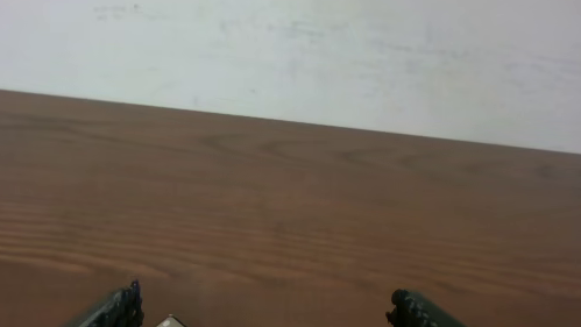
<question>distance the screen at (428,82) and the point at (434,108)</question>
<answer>I don't see any screen in this image.</answer>
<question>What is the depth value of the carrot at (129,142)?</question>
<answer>This photo doesn't show any carrot.</answer>
